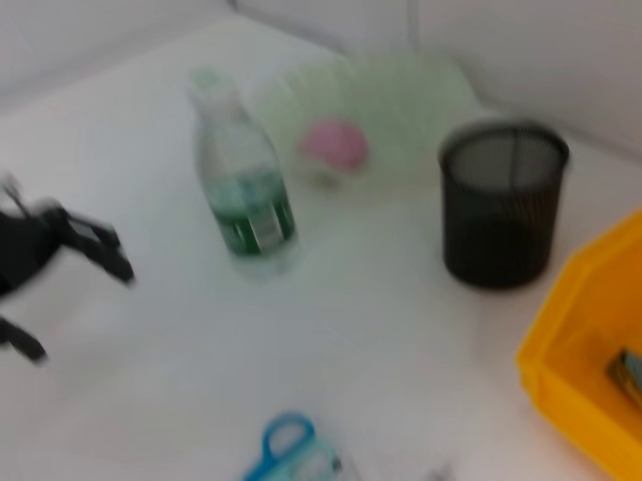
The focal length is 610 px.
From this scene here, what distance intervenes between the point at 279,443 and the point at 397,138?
333 mm

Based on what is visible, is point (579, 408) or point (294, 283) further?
point (294, 283)

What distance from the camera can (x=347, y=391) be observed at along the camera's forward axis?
0.408m

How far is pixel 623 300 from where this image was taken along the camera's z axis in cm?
35.8

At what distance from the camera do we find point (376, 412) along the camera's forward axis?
39.3 cm

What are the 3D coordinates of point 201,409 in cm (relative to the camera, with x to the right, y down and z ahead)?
(-8.6, 11.4, 41.6)

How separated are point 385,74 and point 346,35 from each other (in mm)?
151

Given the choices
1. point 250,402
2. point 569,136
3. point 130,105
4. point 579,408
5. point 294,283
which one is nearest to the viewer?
point 579,408

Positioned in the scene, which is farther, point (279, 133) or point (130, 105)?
point (130, 105)

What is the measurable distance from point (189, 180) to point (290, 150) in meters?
0.117

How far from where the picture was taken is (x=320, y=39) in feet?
2.691

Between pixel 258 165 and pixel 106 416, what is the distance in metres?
0.203

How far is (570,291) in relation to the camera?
317 mm

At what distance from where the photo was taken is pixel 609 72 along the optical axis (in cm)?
51.3

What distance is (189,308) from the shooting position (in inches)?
19.21

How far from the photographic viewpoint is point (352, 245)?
0.513m

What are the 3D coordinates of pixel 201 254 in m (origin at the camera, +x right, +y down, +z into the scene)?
(-0.112, 0.011, 0.535)

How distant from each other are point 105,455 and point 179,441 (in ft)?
0.160

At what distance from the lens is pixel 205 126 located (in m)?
0.415

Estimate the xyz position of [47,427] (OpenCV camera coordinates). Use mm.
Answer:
(-194, 129, 425)

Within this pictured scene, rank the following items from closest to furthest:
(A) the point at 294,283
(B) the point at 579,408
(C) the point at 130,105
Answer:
(B) the point at 579,408 → (A) the point at 294,283 → (C) the point at 130,105

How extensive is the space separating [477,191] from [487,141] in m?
0.072

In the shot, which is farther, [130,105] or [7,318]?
[130,105]
